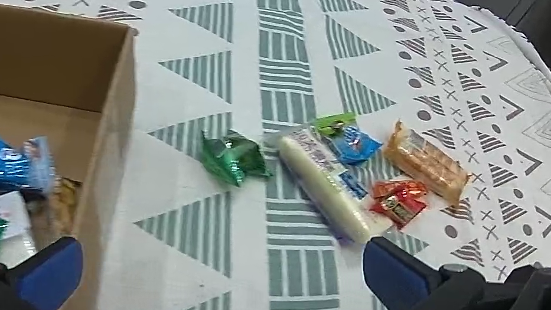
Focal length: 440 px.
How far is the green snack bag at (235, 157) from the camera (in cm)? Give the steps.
Actual size ≈ 4.8 cm
Opposite edges: (201, 159), (262, 157)
Size in the image = √((262 - 201)² + (159 - 157)²) = 61 px
Distance = focal length · actual size / size in the image = 440 · 4.8 / 61 = 34.6 cm
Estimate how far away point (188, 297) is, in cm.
28.2
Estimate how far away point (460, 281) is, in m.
0.08
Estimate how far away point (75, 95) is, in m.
0.33
